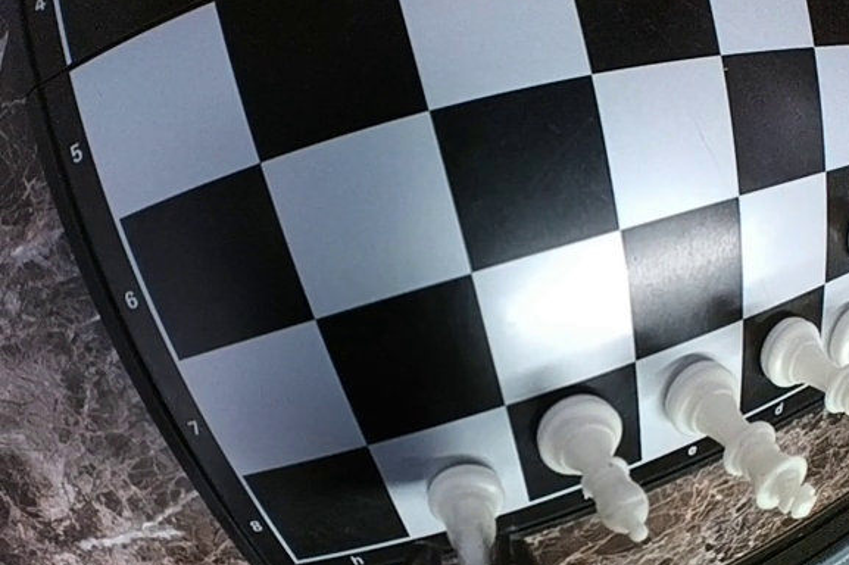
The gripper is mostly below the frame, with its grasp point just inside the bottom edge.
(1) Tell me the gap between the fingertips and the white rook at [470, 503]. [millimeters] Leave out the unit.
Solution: 13
